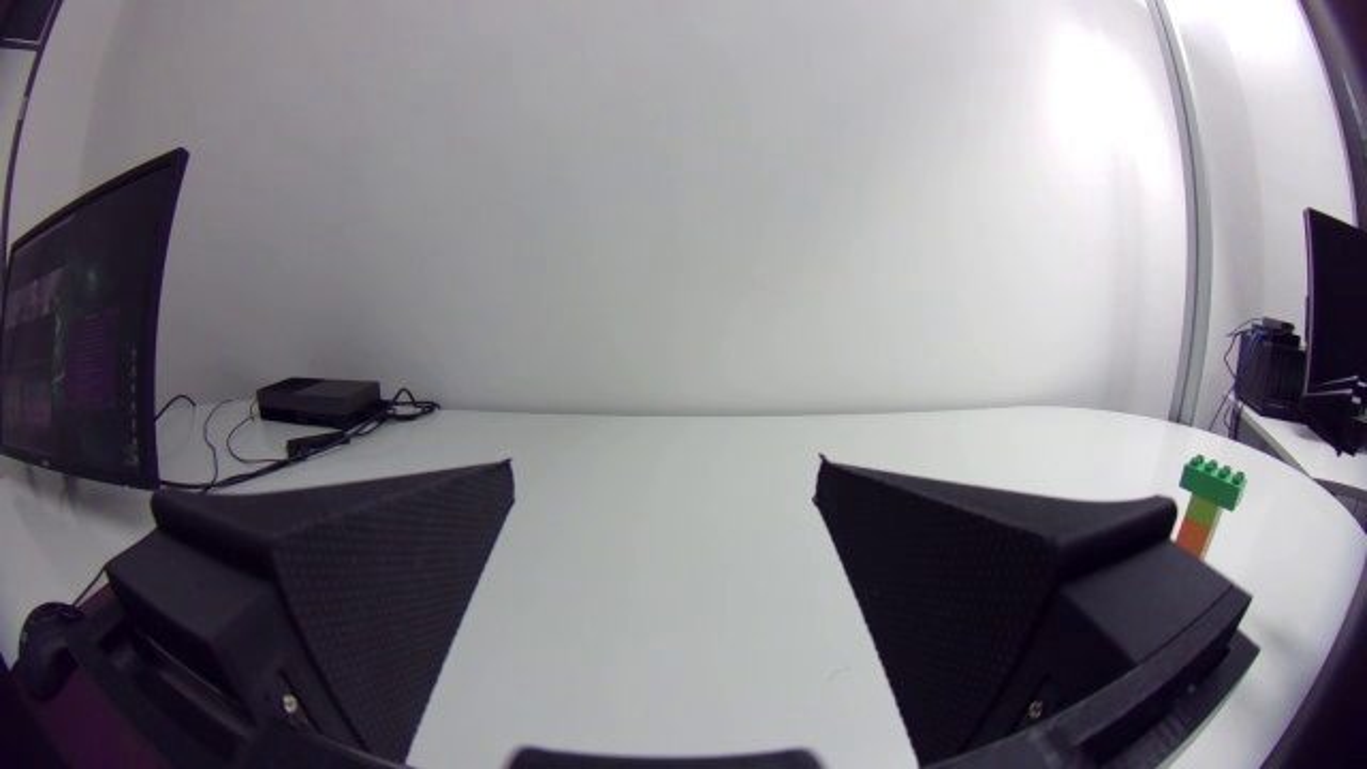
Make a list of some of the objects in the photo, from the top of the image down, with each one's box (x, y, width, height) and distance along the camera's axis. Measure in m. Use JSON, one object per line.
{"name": "black box", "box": [256, 378, 128, 51], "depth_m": 0.659}
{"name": "black power adapter", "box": [286, 431, 64, 28], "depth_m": 0.545}

